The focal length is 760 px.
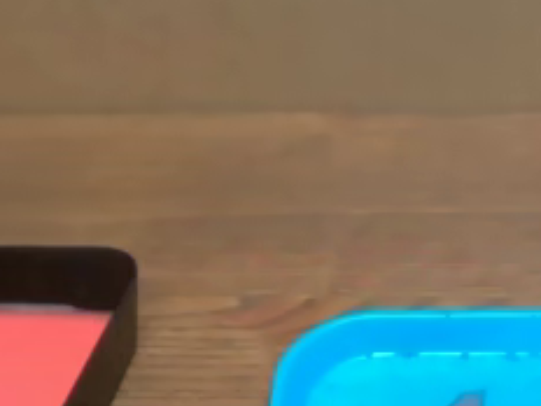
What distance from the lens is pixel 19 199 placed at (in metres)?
0.532

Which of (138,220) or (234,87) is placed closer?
(138,220)

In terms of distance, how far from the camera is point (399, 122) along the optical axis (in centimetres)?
59.7

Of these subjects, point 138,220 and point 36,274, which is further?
point 138,220

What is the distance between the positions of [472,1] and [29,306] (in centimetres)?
38.5

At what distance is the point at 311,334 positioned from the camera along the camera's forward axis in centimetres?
34.7

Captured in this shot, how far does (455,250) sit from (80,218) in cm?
23.9

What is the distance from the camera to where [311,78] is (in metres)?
0.624

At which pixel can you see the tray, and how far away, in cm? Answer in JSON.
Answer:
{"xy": [50, 341], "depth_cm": 37.8}

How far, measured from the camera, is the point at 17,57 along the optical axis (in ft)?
2.186

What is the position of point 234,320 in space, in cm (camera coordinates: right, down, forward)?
(-1.7, 6.0, 39.2)

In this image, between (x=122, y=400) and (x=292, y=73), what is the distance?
349 millimetres

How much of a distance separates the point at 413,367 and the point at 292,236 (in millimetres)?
141

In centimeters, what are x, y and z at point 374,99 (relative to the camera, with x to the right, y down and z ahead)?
(8.7, -8.6, 62.3)

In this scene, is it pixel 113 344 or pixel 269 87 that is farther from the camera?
pixel 269 87

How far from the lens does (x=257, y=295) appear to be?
1.346 feet

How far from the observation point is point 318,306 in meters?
0.397

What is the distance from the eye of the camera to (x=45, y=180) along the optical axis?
0.554m
